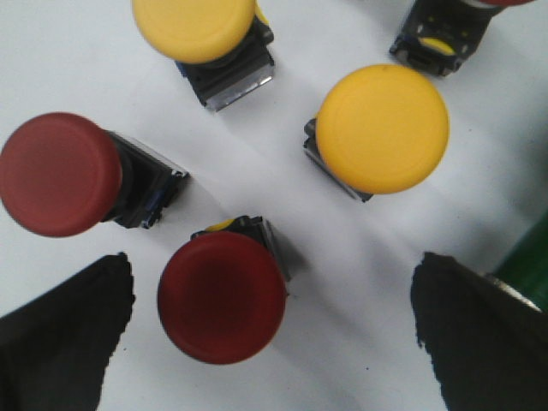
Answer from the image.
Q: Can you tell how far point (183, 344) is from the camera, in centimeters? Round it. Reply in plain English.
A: It's about 12 cm away.
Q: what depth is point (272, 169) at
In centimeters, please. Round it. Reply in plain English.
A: Its depth is about 20 cm.
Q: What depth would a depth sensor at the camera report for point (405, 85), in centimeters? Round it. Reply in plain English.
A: Around 12 cm.
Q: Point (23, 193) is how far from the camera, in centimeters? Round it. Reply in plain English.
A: Looks like 13 cm.
